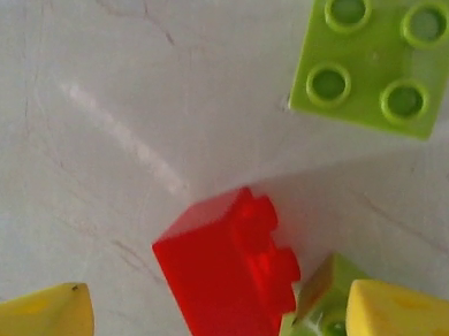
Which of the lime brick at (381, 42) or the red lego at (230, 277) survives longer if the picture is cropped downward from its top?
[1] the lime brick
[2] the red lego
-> 2
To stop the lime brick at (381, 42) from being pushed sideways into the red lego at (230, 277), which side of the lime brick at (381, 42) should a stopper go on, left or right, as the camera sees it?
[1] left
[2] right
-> 1
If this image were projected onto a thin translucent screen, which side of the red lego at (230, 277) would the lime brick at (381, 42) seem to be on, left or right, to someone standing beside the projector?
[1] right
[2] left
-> 1
